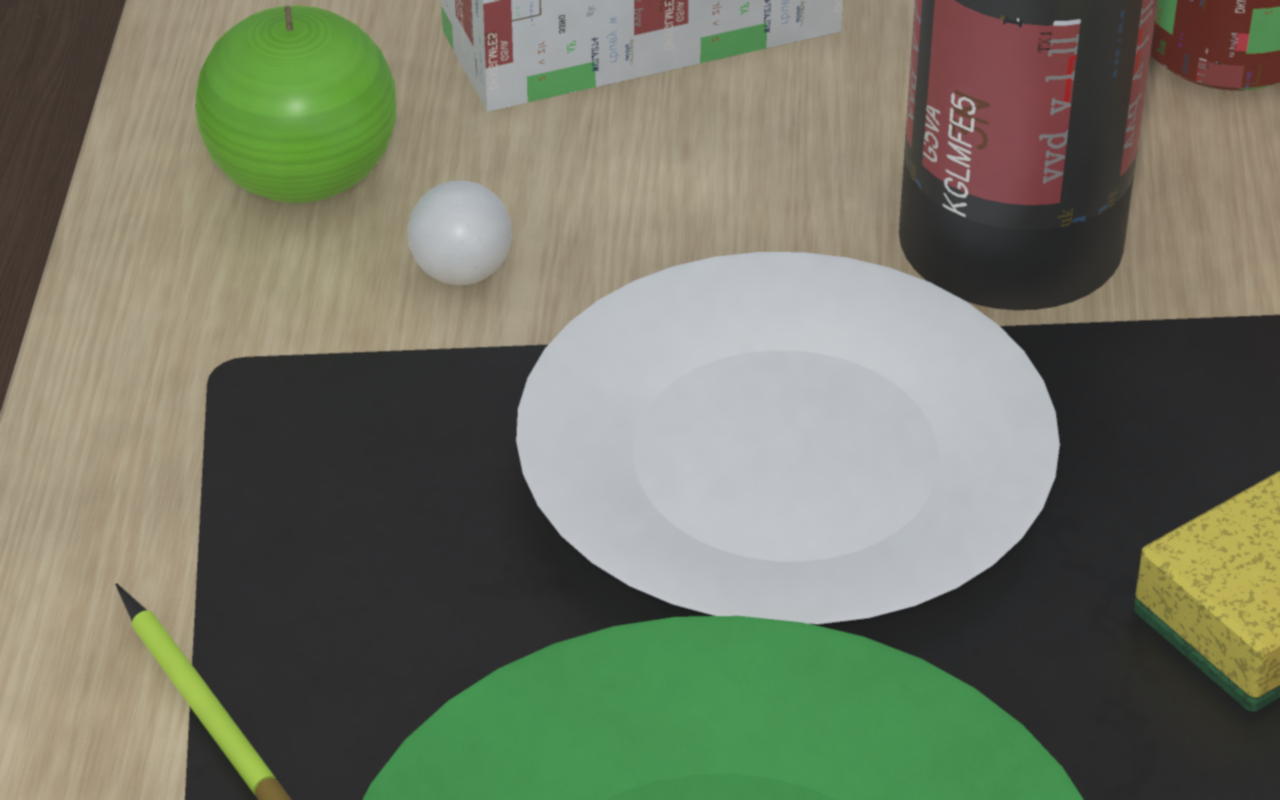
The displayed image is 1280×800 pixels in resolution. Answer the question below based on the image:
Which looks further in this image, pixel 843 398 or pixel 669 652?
pixel 843 398

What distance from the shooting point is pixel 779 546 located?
1139mm

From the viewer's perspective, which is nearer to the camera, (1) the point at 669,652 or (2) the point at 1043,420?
(1) the point at 669,652

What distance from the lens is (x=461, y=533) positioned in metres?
1.149

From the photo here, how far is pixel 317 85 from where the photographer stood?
1238 mm

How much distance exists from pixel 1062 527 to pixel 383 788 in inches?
10.69

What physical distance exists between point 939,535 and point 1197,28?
29.7cm

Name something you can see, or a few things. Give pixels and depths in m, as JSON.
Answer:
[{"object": "plate", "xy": [787, 437], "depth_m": 1.180}]

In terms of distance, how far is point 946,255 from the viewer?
4.052ft

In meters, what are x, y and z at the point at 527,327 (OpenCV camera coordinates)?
(-0.043, -0.027, 1.232)

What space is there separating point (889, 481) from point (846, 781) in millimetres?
144

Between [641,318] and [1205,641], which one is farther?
[641,318]

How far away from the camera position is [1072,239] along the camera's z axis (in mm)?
1220

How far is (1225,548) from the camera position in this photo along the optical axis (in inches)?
43.31

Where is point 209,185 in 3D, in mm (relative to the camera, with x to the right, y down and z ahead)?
(-171, -85, 1295)

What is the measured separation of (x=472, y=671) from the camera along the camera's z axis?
110.1 cm

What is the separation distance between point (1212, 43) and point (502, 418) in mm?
345

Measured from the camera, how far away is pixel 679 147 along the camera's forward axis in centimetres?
131.3
